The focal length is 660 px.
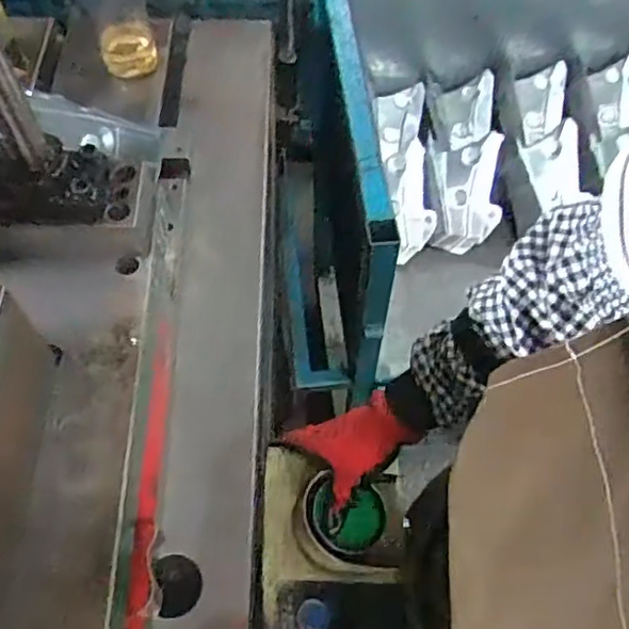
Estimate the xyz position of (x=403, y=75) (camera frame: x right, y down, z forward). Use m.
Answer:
(0.183, -0.492, 1.358)

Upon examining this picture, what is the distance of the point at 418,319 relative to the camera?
1183 mm

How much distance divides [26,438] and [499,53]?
1.212 m

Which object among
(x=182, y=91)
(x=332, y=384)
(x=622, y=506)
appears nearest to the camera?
(x=622, y=506)

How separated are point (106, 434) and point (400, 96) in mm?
1068

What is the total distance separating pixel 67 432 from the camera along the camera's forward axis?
18.74 inches

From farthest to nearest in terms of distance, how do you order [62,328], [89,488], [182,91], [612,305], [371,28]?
[371,28], [182,91], [62,328], [89,488], [612,305]

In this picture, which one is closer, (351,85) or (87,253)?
(87,253)

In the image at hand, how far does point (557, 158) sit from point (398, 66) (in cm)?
36.9

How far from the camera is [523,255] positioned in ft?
1.509

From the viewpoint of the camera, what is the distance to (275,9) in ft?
5.156

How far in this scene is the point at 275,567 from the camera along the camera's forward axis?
1.912 feet

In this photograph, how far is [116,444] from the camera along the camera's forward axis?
1.588ft

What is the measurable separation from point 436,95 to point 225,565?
3.571ft

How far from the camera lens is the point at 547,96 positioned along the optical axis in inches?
53.55

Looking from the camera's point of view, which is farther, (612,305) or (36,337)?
(36,337)

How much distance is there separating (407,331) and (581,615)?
0.928 m

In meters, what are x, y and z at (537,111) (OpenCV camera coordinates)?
(0.462, -0.420, 1.366)

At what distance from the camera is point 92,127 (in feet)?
2.295

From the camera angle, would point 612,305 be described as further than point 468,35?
No

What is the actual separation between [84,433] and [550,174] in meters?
1.018

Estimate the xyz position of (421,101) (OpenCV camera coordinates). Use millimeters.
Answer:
(221, -438, 1361)

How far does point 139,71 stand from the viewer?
0.860 metres
